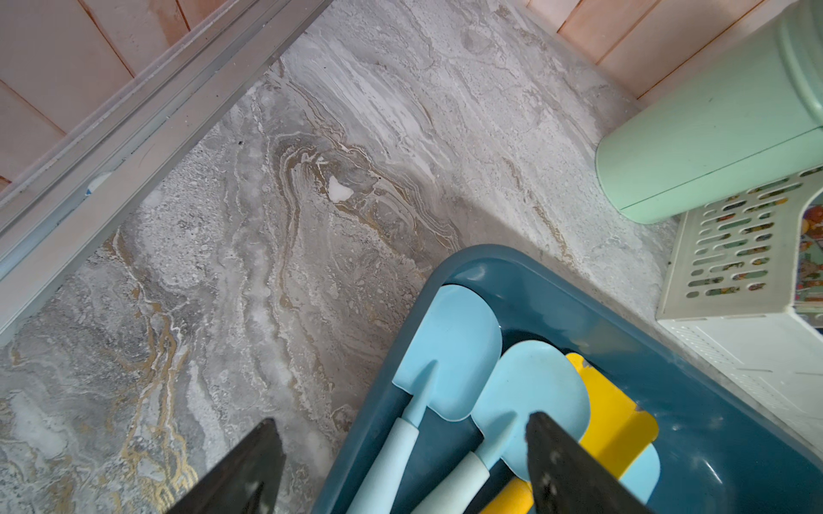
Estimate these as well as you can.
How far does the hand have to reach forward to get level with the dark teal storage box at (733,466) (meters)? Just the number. 0.074
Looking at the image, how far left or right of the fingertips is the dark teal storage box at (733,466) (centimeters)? right: 26.4
